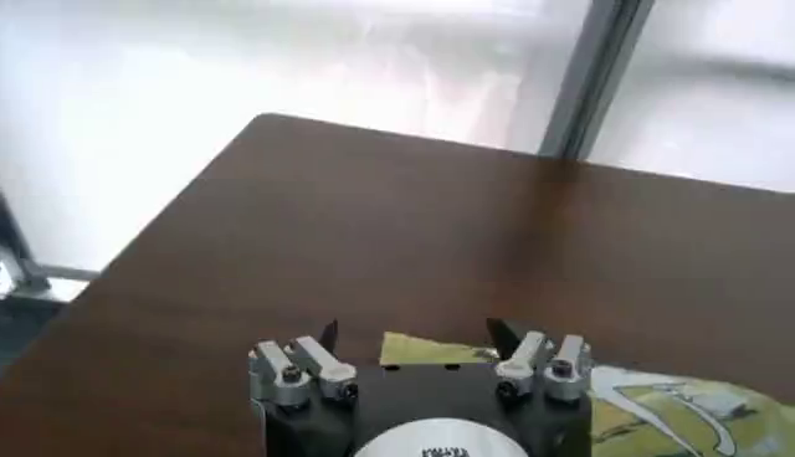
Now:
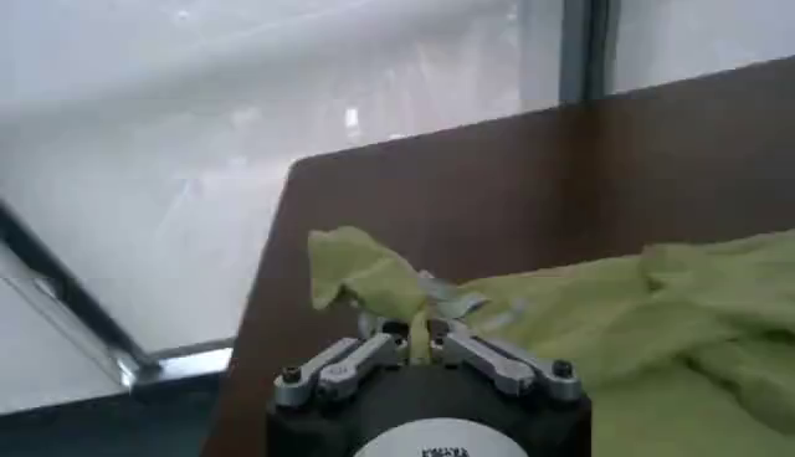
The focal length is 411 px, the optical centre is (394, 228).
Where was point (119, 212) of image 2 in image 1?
[58, 104]
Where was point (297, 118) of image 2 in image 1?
[282, 75]
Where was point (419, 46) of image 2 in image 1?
[425, 49]
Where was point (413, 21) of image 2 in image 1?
[427, 23]
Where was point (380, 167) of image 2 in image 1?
[346, 146]
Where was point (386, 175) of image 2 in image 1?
[349, 156]
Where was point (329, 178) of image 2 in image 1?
[291, 139]
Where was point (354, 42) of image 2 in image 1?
[364, 21]
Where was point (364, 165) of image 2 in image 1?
[331, 140]
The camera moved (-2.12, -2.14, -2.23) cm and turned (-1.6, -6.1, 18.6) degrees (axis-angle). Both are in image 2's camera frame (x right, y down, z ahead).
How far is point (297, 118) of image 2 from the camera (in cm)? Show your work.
In image 1: (282, 75)
Lens distortion: small
With the camera's turn undone = (282, 75) rotated by (1.6, 6.1, -18.6) degrees = (283, 103)
Disparity in y = 103 − 118 = -15 px
Pixels from centre = 103 − 228 = -125 px
Depth = (focal length × move down − pixels from centre × move ahead) ÷ disparity = (411 × (-2.14) − (-125) × (-2.23)) ÷ (-15) = (-879.54 − 278.75) ÷ (-15) = -1158.29 ÷ (-15) = 77.2 cm
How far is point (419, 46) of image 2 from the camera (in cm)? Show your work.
In image 1: (425, 49)
Lens distortion: small
With the camera's turn undone = (425, 49) rotated by (1.6, 6.1, -18.6) degrees = (407, 27)
Disparity in y = 27 − 46 = -19 px
Pixels from centre = 27 − 228 = -201 px
Depth = (focal length × move down − pixels from centre × move ahead) ÷ disparity = (411 × (-2.14) − (-201) × (-2.23)) ÷ (-19) = (-879.54 − 448.23) ÷ (-19) = -1327.77 ÷ (-19) = 69.9 cm
